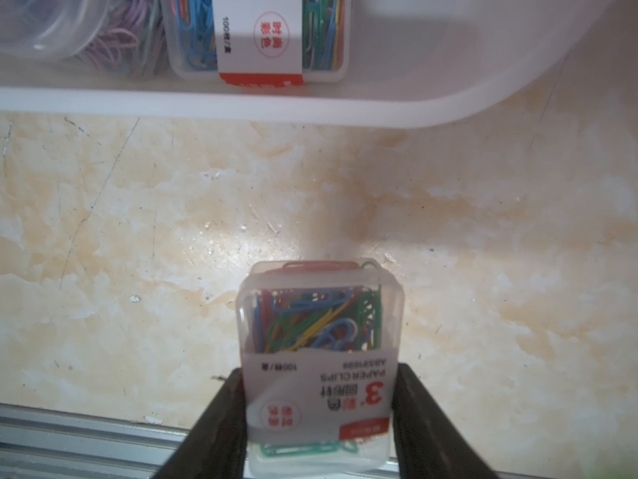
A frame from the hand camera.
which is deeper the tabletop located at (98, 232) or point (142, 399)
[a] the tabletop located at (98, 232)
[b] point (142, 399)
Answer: [b] point (142, 399)
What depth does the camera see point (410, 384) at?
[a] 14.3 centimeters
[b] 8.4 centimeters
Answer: [b] 8.4 centimeters
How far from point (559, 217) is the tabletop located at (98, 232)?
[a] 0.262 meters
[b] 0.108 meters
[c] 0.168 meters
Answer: [a] 0.262 meters
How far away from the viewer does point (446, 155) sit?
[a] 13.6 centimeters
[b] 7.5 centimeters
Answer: [a] 13.6 centimeters
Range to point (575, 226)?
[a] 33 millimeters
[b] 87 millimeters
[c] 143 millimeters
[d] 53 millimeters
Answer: [c] 143 millimeters
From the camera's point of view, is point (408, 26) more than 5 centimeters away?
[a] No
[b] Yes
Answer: [b] Yes
